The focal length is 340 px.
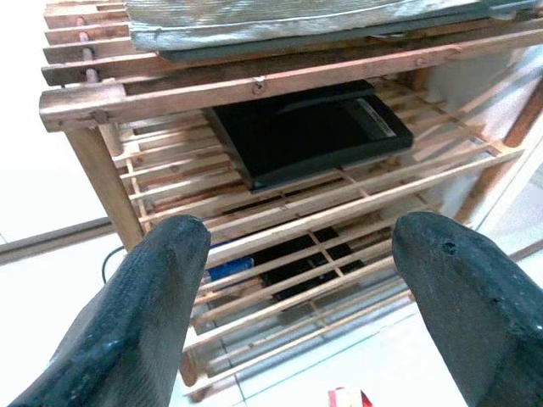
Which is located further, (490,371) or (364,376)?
(364,376)

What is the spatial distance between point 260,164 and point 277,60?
0.17 meters

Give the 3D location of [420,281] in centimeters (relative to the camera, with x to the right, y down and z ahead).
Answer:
(3.9, 2.1, 8.9)

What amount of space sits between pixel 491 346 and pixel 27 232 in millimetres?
1005

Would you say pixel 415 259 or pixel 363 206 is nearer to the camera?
pixel 415 259

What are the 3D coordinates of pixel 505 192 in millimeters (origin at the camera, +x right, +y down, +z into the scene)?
(424, -14, 611)

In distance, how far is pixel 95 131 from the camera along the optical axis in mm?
243

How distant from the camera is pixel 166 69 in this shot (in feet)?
0.88

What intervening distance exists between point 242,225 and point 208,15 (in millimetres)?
239

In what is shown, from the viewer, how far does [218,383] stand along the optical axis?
71.3 centimetres

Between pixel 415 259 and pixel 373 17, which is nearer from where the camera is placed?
pixel 415 259

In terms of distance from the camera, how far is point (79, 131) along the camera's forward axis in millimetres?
236

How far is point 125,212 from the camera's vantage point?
1.028ft

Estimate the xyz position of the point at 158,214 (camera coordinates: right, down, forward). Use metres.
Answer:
(-0.144, 0.018, 0.432)

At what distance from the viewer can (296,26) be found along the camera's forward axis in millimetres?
255

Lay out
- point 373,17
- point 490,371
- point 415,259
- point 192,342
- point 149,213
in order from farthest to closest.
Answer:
point 192,342 > point 149,213 > point 373,17 > point 415,259 > point 490,371

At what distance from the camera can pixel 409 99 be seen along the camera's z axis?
665 millimetres

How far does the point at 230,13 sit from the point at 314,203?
26.1 cm

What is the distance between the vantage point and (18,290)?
0.82 meters

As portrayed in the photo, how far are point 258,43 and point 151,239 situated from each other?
0.720 ft

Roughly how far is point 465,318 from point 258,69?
247 millimetres

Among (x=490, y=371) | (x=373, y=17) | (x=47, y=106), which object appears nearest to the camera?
(x=490, y=371)

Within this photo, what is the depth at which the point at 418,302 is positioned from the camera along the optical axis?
0.09 metres
